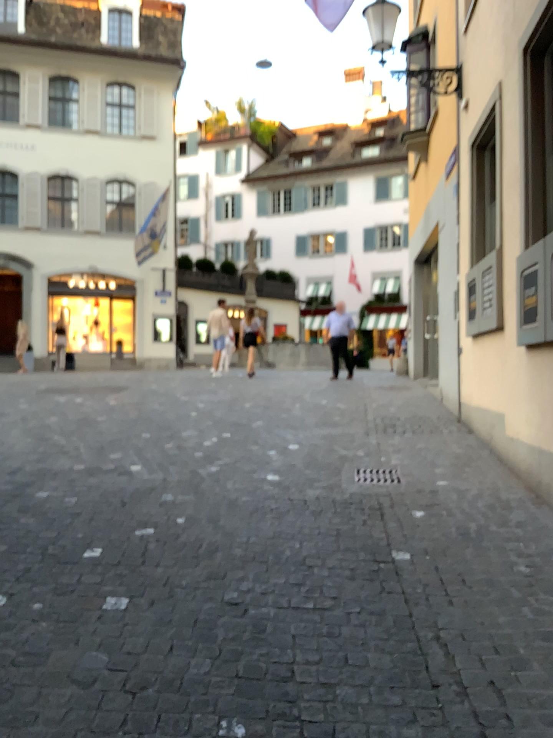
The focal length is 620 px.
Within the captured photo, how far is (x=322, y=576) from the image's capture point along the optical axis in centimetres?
312

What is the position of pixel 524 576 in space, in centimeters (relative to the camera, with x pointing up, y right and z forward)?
(-109, 126, 314)

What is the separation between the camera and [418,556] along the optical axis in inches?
135

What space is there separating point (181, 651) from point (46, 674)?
0.49 meters

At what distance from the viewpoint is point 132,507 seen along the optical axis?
3.98 meters

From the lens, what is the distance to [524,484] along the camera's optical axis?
184 inches

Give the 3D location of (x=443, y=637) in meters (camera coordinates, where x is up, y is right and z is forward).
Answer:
(-1.15, 0.70, 2.59)

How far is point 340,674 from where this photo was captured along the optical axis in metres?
2.31

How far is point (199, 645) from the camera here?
2.45 m

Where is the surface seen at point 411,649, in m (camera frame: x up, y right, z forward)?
(-1.16, 0.55, 2.50)

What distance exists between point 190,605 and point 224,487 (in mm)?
1729

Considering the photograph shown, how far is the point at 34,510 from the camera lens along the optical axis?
12.7 ft

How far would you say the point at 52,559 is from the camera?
10.5 ft

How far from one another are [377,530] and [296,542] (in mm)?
558

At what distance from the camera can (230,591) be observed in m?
2.92
